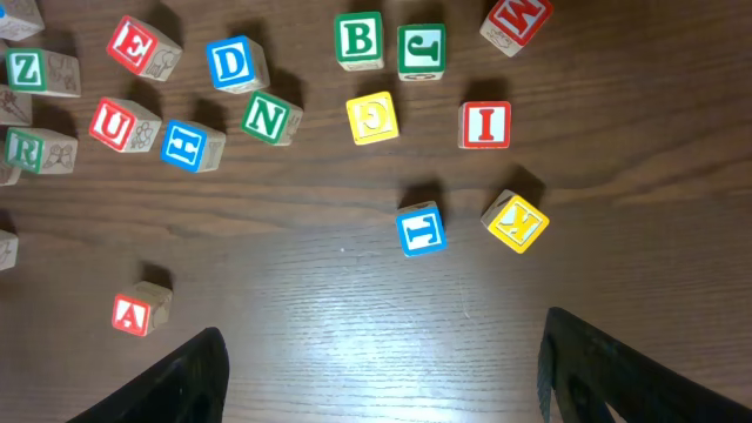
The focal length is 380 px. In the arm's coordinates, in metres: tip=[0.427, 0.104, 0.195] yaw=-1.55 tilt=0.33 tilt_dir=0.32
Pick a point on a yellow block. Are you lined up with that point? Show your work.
Yellow block: at (371, 115)
Spot straight below the gripper: (398, 231)
Gap right in the image: about -0.018 m
Gap up in the image: about 0.078 m
Image right, in the arm's axes = (cos(yaw), sin(yaw)) = (cos(-1.55), sin(-1.55)) = (0.021, -1.000)
Image up, in the arm's axes = (-sin(yaw), cos(yaw)) = (1.000, 0.021)
Move = gap right * image right + gap up * image up = -0.018 * (0.021, -1.000) + 0.078 * (1.000, 0.021) = (0.078, 0.020) m
Target = tip + move = (0.427, 0.104) + (0.078, 0.020) = (0.505, 0.124) m
Length of the move = sqrt(0.078^2 + 0.020^2) = 0.081 m
Lined up (within 0.02 m)? 0.081 >= 0.02, so no
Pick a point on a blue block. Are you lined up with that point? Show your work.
Blue block: at (418, 223)
Spot straight below the gripper: (398, 231)
Gap right in the image: about 0.014 m
Gap up in the image: about 0.006 m
Image right, in the arm's axes = (cos(yaw), sin(yaw)) = (cos(-1.55), sin(-1.55)) = (0.021, -1.000)
Image up, in the arm's axes = (-sin(yaw), cos(yaw)) = (1.000, 0.021)
Move = gap right * image right + gap up * image up = 0.014 * (0.021, -1.000) + 0.006 * (1.000, 0.021) = (0.006, -0.014) m
Target = tip + move = (0.427, 0.104) + (0.006, -0.014) = (0.433, 0.090) m
Length of the move = sqrt(0.006^2 + (-0.014)^2) = 0.015 m
Lined up (within 0.02 m)? 0.015 < 0.02, so yes
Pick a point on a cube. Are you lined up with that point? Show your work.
Cube: at (512, 219)
Spot straight below the gripper: (398, 231)
Gap right in the image: about 0.077 m
Gap up in the image: about 0.010 m
Image right, in the arm's axes = (cos(yaw), sin(yaw)) = (cos(-1.55), sin(-1.55)) = (0.021, -1.000)
Image up, in the arm's axes = (-sin(yaw), cos(yaw)) = (1.000, 0.021)
Move = gap right * image right + gap up * image up = 0.077 * (0.021, -1.000) + 0.010 * (1.000, 0.021) = (0.012, -0.077) m
Target = tip + move = (0.427, 0.104) + (0.012, -0.077) = (0.439, 0.027) m
Length of the move = sqrt(0.012^2 + (-0.077)^2) = 0.078 m
Lined up (within 0.02 m)? 0.078 >= 0.02, so no
